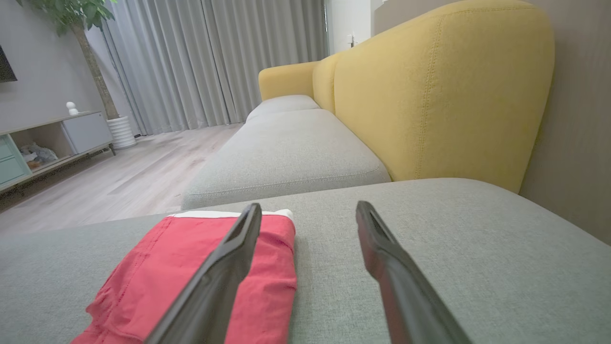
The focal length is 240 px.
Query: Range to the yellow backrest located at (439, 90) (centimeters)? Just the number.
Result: 47.1
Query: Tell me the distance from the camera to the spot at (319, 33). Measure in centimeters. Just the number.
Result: 311.4
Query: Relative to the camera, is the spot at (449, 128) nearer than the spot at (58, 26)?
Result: Yes
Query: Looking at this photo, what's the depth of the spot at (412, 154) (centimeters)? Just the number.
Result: 55.6
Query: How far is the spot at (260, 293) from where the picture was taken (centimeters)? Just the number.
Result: 18.1
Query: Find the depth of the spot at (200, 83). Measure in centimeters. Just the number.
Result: 327.4
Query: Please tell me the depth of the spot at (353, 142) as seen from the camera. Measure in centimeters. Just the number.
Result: 76.5
